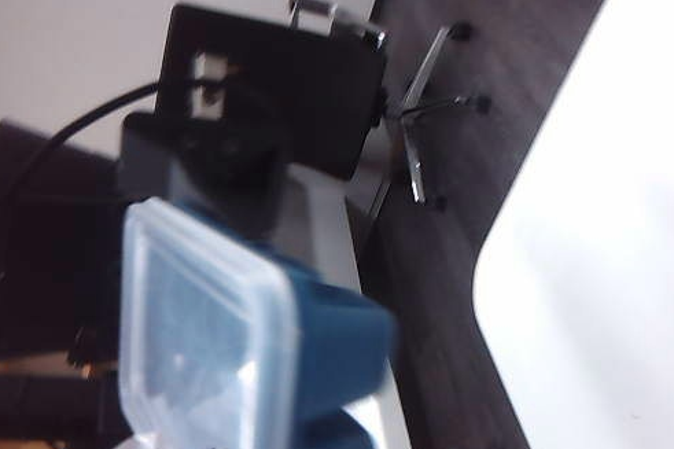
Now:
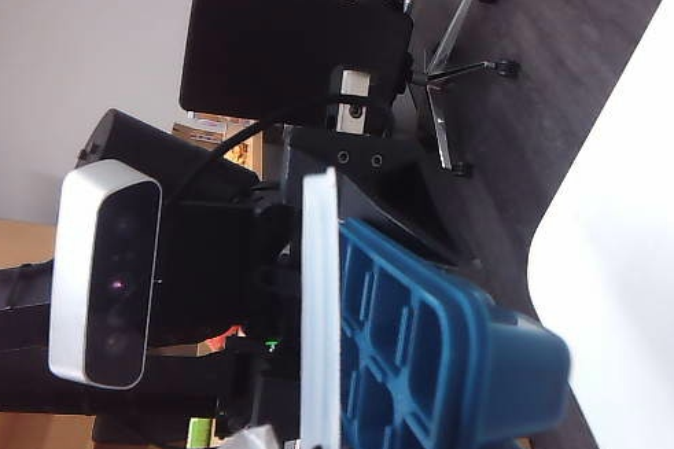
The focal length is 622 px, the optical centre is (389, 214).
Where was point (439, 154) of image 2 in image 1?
[412, 187]
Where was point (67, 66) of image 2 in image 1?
[43, 97]
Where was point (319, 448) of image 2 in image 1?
on the gripper
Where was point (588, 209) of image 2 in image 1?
[530, 223]
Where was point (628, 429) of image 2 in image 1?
[565, 440]
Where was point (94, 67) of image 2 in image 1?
[69, 98]
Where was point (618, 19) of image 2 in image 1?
hidden
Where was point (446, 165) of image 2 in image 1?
[420, 198]
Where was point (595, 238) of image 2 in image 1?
[536, 251]
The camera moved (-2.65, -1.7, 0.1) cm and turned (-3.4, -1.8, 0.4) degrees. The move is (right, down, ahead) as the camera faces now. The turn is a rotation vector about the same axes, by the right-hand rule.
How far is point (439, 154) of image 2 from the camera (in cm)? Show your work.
Same point in image 1: (412, 187)
Lens distortion: small
With the camera's turn undone = (412, 187) rotated by (3.4, 1.8, -0.4) degrees = (431, 150)
Parallax in x = 431 - 439 = -8 px, too small to triangulate
Estimated depth ≈ 236.6 cm
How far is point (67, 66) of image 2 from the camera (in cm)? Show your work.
Same point in image 1: (43, 97)
Lens distortion: small
With the camera's turn undone = (43, 97) rotated by (3.4, 1.8, -0.4) degrees = (63, 63)
Parallax in x = 63 - 67 = -4 px, too small to triangulate
Estimated depth ≈ 326.0 cm
